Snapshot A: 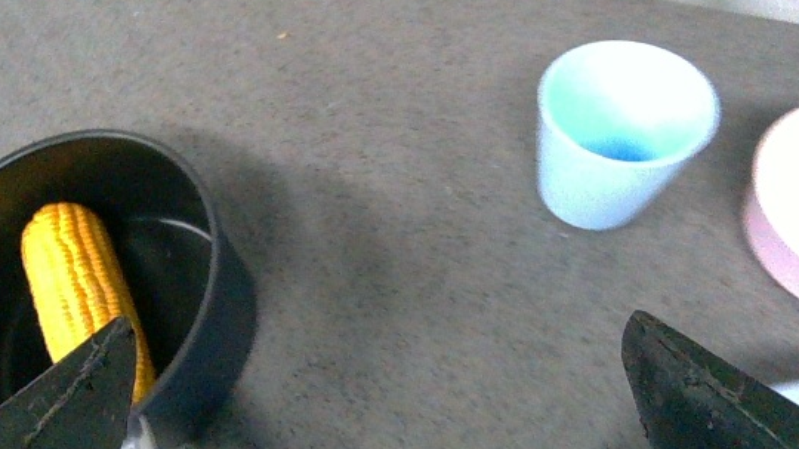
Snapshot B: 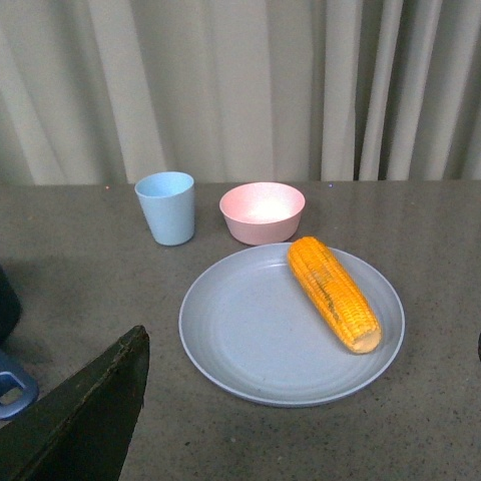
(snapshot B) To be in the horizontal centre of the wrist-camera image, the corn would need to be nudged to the left.
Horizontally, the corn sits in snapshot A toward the left.
